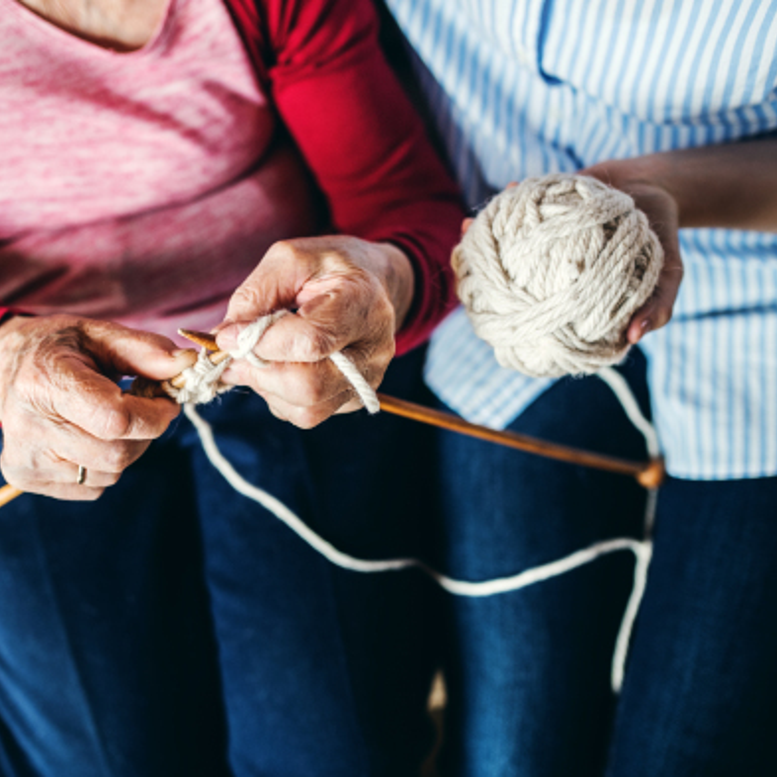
Operator: What width must the gripper clear to close on the ball of yarn @ <558, 273>?
Robot: roughly 110 mm
Operator: How far away from the viewer does the ball of yarn @ <558, 273> sit?
Robot: roughly 438 mm
